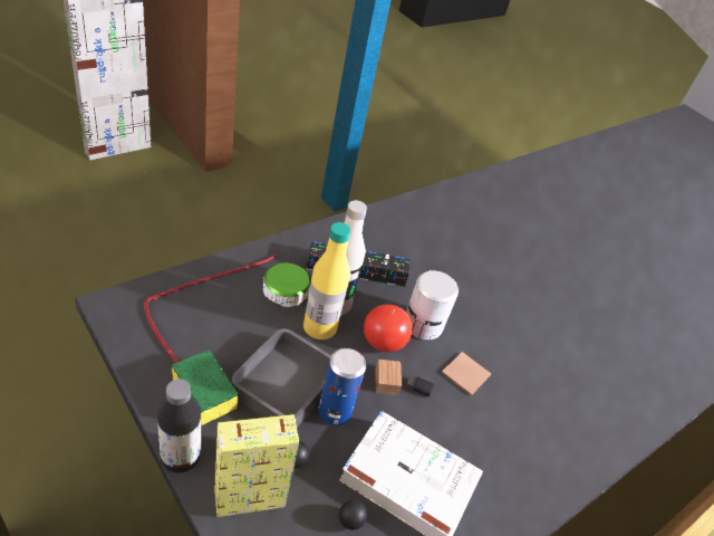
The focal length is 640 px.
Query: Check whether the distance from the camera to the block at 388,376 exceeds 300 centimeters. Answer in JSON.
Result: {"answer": false}
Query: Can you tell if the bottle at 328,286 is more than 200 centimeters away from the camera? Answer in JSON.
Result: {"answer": false}
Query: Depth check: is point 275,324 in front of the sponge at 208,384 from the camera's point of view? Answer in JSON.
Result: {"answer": false}
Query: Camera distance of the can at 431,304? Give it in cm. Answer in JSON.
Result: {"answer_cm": 108.4}
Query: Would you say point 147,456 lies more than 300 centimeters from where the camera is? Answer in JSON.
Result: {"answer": false}
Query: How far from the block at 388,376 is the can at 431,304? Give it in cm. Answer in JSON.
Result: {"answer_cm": 14.3}
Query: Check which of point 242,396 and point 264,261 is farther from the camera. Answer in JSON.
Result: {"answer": "point 264,261"}
